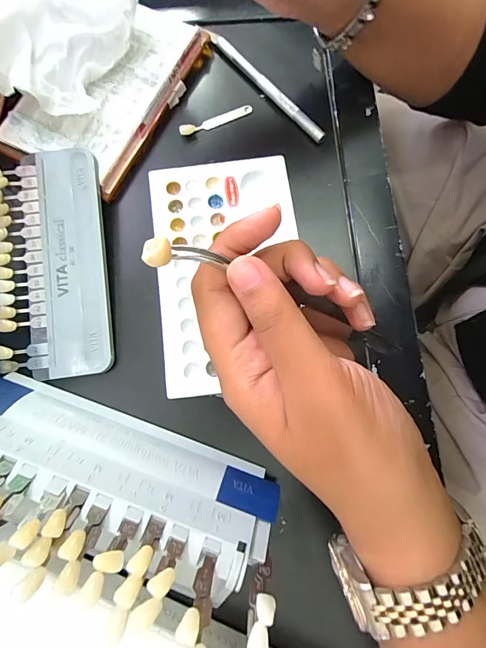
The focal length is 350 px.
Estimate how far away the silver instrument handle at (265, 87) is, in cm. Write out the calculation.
Endpoints: (208, 32), (322, 140)
Actual size ≈ 11.7 cm
Size in the image = sqrt((322 - 208)^2 + (140 - 32)^2) = 157 px
Depth = focal length * actual size / size in the image = 350 * 11.7 / 157 = 26.1 cm
